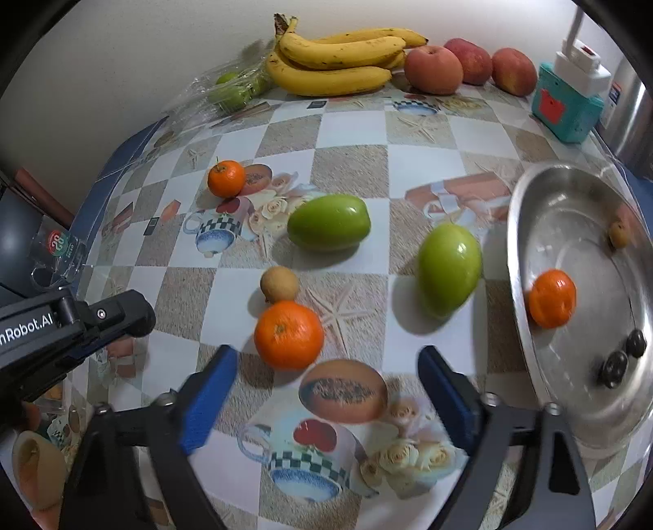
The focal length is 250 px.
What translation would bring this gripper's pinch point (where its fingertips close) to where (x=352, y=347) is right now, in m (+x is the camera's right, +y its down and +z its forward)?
(0.015, 0.005, 0.019)

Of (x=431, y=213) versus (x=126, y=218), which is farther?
(x=126, y=218)

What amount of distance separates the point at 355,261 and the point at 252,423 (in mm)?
131

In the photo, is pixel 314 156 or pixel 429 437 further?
pixel 314 156

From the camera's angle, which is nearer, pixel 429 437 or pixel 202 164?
pixel 429 437

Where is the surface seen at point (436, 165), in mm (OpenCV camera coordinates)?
(93, -97, 180)

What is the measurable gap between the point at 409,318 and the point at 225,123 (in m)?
0.339

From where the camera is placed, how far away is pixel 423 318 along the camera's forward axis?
5.70 inches

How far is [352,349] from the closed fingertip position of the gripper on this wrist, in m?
0.025

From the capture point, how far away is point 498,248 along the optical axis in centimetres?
14.7

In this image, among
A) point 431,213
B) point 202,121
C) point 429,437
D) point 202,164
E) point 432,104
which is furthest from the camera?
point 202,121

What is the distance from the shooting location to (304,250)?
180 mm

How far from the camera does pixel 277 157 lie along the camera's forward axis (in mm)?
224

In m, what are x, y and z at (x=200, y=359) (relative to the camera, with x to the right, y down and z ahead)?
(-0.095, 0.061, 0.167)

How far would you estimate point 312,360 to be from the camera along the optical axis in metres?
0.132

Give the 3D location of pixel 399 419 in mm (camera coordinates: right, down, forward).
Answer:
(43, 81, 126)

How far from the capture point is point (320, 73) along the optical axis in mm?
230

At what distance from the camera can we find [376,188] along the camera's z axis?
0.185 m

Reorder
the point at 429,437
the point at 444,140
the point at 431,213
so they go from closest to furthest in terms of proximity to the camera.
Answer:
the point at 429,437, the point at 431,213, the point at 444,140

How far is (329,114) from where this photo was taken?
0.763 ft

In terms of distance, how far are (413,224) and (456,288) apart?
66mm

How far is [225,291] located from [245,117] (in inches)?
9.83

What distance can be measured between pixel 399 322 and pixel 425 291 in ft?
0.095

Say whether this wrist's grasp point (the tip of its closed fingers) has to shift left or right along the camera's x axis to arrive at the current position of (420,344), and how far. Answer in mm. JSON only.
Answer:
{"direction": "right", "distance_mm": 57}

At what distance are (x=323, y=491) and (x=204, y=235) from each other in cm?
22.8

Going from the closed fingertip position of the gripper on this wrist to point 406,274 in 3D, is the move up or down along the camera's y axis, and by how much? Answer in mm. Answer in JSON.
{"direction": "up", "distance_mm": 41}

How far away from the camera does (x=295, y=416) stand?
139 mm
